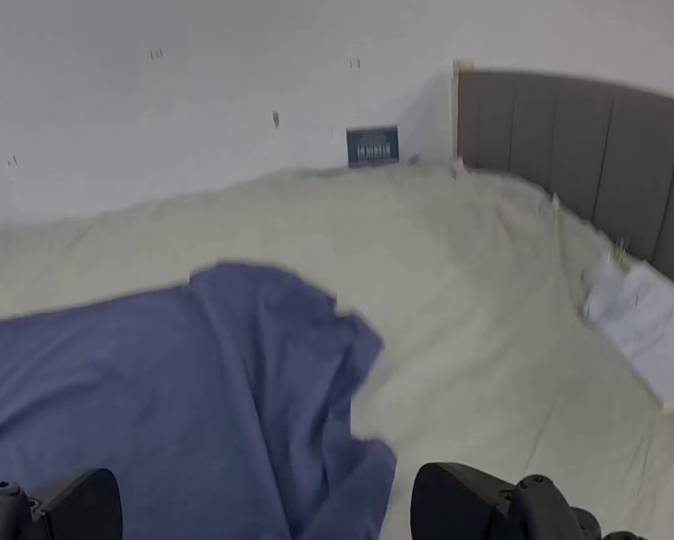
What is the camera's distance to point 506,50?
3.657ft

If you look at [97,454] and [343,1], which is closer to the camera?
[97,454]

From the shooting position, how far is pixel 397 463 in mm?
285

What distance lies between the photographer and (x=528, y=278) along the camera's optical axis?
1.652ft

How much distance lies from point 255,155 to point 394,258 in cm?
76.1

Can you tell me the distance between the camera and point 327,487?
0.256m

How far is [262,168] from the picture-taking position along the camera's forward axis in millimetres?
1167

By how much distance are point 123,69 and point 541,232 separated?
3.995 feet

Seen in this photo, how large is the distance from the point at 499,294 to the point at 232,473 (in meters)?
0.404

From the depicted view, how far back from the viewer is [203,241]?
0.685m

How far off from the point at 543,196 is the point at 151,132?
1127 mm

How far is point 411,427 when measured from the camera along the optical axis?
1.043 ft

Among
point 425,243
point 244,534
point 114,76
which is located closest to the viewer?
point 244,534

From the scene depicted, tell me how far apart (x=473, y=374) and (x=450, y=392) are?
38 millimetres

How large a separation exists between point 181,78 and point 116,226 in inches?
20.63

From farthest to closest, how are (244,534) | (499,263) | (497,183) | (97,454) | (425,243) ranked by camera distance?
(497,183) > (425,243) > (499,263) > (97,454) > (244,534)

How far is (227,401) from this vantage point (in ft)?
1.113

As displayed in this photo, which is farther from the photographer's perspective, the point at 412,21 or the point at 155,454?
the point at 412,21

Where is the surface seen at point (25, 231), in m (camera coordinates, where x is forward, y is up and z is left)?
(0.959, 0.170, 1.091)

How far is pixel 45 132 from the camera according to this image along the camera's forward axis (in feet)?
3.026

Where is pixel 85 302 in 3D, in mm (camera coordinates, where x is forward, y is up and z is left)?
(504, -48, 420)

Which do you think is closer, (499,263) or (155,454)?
(155,454)

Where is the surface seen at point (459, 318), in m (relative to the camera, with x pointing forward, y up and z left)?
(0.444, -0.058, -0.157)
